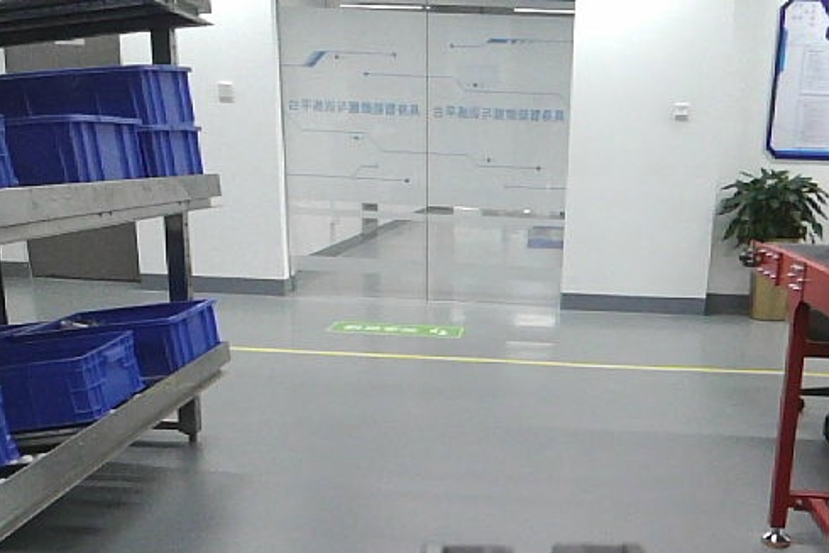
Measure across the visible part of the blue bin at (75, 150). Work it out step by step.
Actual span ≈ 14.0 cm
Edges: (73, 116), (77, 182)
Span in the image = √((77 − 73)² + (182 − 116)²) = 66 px
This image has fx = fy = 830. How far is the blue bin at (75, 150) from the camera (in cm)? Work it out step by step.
Distance = focal length × actual span / span in the image = 830 × 14.0 / 66 = 176.1 cm
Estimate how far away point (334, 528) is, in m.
2.270
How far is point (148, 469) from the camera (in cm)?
262.8
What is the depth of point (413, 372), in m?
3.837
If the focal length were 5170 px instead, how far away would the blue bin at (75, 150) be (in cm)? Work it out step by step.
Distance = focal length × actual span / span in the image = 5170 × 14.0 / 66 = 1096.7 cm
